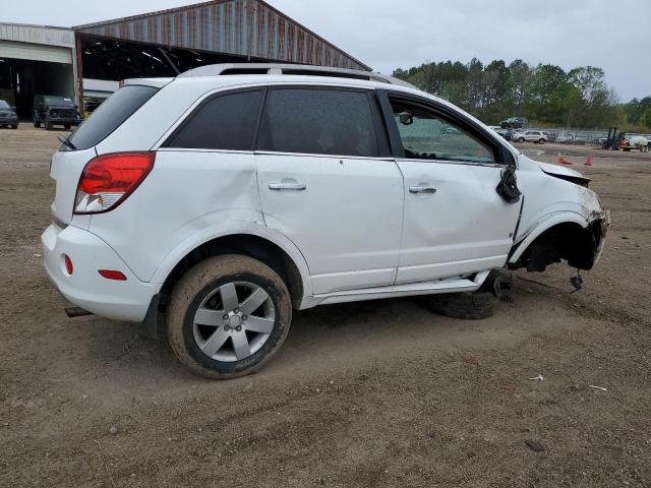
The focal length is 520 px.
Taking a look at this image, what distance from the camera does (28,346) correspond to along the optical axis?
11.9ft

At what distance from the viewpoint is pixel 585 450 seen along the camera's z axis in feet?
9.04

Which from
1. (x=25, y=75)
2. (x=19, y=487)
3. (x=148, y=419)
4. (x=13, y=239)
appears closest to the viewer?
(x=19, y=487)

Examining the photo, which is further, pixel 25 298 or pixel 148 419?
pixel 25 298

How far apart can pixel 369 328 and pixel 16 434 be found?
250cm

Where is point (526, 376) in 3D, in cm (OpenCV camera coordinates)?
(137, 90, 353)

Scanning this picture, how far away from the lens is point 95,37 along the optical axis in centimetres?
3011

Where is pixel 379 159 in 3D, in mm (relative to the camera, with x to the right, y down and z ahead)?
(375, -585, 3574)

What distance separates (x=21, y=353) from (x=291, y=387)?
188 cm

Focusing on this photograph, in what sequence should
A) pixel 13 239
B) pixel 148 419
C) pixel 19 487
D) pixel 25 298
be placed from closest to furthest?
pixel 19 487 < pixel 148 419 < pixel 25 298 < pixel 13 239

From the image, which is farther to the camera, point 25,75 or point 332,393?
point 25,75

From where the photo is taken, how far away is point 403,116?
392 centimetres

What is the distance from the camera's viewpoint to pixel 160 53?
33.2 metres

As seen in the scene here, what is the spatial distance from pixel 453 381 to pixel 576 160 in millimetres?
27189

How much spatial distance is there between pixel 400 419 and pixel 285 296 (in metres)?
1.02

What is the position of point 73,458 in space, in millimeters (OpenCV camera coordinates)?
(-1234, 1049, 2545)

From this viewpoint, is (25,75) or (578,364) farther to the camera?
(25,75)

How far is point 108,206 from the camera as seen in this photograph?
2.85 metres

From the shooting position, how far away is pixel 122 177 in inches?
112

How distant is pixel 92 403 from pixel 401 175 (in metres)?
2.42

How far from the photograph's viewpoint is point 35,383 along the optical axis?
125 inches

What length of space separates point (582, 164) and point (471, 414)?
24.4m

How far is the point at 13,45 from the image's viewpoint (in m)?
31.9
